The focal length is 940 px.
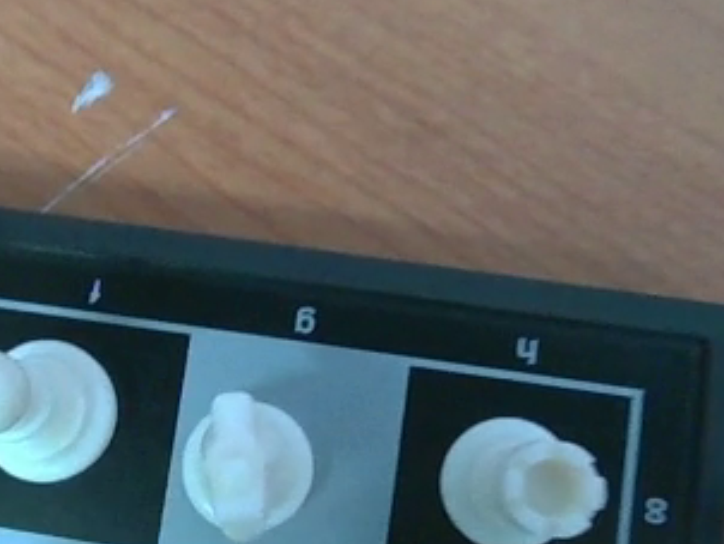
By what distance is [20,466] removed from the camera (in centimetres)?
12.1

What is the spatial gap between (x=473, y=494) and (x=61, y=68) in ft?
0.323

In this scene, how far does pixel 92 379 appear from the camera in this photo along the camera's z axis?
0.125m

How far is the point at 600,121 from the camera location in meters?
0.162

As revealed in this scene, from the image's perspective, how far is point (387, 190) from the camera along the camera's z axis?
15.8 centimetres

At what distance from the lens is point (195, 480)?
12.1 centimetres

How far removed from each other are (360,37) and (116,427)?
0.255 feet

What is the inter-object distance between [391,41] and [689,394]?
74 mm

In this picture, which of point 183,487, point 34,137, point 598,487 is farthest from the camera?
point 34,137

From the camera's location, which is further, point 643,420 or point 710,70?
point 710,70

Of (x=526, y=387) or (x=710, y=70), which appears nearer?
(x=526, y=387)

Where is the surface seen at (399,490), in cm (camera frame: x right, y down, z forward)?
(0.5, 3.1, 13.2)

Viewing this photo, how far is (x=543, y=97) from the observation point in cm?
16.2

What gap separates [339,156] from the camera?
6.24 inches

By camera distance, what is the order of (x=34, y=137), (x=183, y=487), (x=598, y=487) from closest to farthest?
1. (x=598, y=487)
2. (x=183, y=487)
3. (x=34, y=137)

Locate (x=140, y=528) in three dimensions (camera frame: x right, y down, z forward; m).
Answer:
(-0.031, 0.036, 0.128)

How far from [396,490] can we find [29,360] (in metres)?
0.054

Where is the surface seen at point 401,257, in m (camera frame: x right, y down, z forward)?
(0.006, -0.002, 0.156)

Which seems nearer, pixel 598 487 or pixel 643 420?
pixel 598 487

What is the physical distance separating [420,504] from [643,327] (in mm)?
41

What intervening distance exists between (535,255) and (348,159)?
0.112 ft

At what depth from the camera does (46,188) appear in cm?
15.4

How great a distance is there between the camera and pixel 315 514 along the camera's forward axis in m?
0.130
